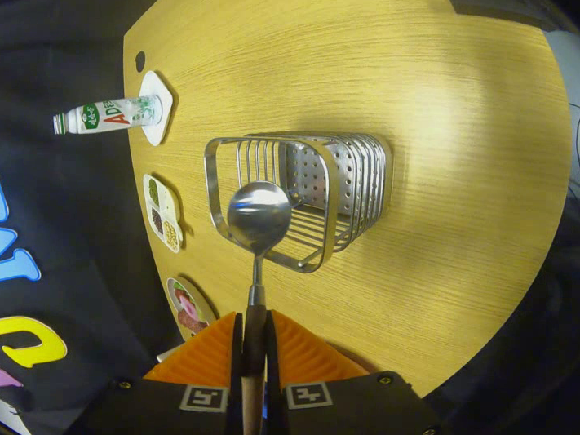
In this picture, how far from the camera is the surface at (125,173), in millimeters? Answer in JSON. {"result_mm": 634}
How much farther from the camera is the surface at (315,187) than the surface at (392,141), in millimeters? Answer in JSON. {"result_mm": 49}
What's the depth to the matt wood-grain table at pixel (442,151), in millimeters? Answer in JSON. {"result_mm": 170}
What depth would a depth sensor at the camera report for the surface at (108,264), in millimeters? Answer in JSON. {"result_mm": 633}
Is the surface at (448,81) or is the surface at (321,59) the farther one from the camera? Answer in JSON. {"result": "surface at (321,59)"}
Please tell me the depth of the surface at (152,141) as seen from the camera. I need it in millimeters. Answer in JSON. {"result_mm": 472}
Next, the distance between the matt wood-grain table at pixel (442,151) and the surface at (321,59). I need it in millimeters. Answer in JSON. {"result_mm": 145}
